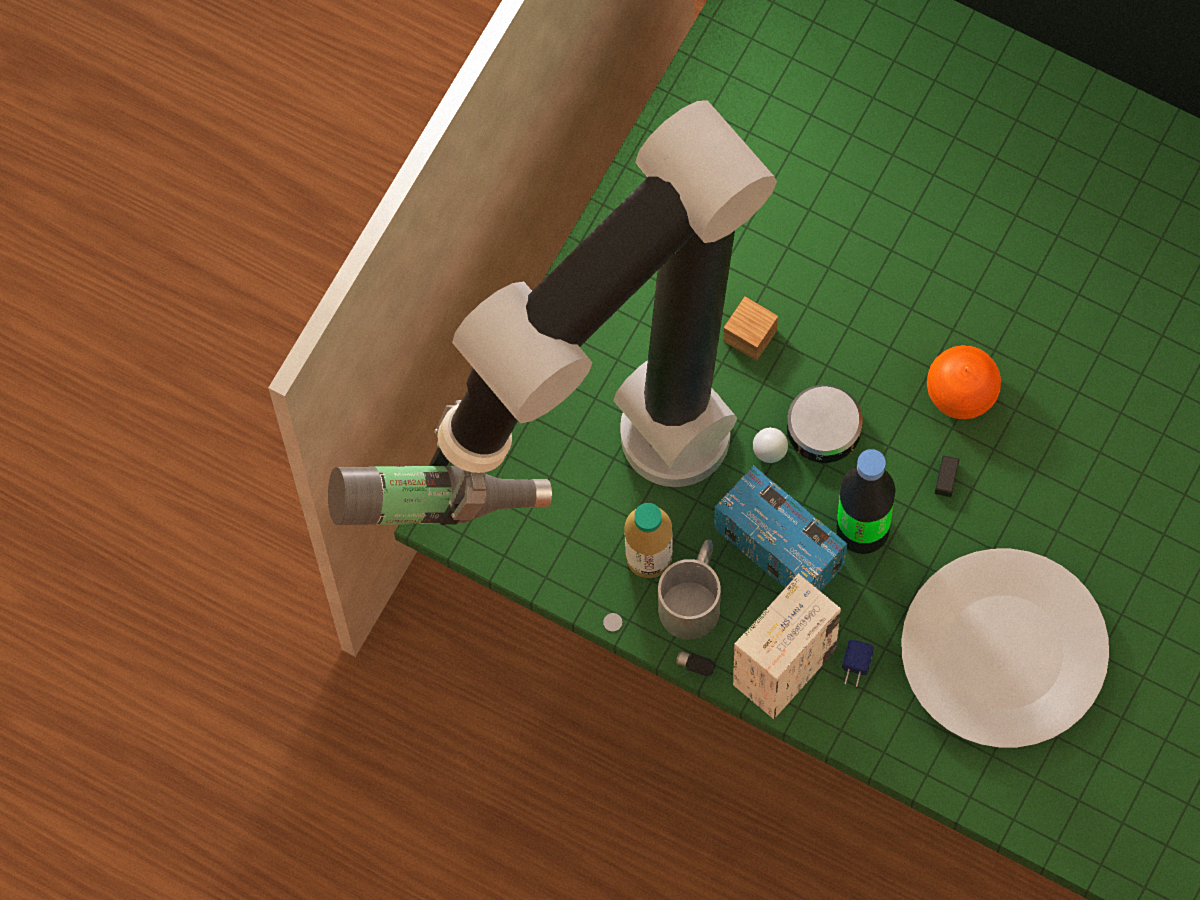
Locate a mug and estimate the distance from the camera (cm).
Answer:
[690, 596], 467.9 cm

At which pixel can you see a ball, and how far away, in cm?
[770, 445], 469.8 cm

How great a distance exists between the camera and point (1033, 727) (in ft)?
15.124

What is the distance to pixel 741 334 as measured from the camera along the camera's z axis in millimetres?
4736

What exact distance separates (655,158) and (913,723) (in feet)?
2.863

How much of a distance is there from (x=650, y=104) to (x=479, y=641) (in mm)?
821

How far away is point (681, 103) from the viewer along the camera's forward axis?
16.007 ft

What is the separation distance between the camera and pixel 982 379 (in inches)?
184.36

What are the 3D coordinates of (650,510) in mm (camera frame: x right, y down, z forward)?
(55, 66, 4564)

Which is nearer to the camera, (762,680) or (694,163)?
(694,163)

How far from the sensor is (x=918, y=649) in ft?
15.226

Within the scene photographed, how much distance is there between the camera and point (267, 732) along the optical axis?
5.302 m

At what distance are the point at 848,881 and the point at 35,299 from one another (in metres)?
1.317

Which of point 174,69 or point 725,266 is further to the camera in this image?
point 174,69

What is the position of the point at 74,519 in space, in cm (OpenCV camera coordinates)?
(-68.0, 9.0, 540.0)

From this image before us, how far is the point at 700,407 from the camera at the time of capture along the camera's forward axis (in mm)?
4583

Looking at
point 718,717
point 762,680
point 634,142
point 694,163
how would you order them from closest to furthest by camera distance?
point 694,163
point 762,680
point 634,142
point 718,717

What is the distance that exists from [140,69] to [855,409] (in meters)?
1.353

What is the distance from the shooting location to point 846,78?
16.027 ft
